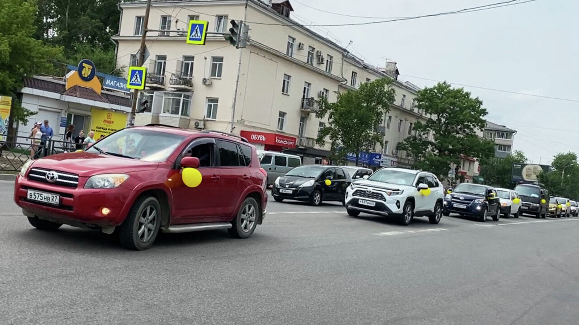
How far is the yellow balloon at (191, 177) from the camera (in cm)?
794.3
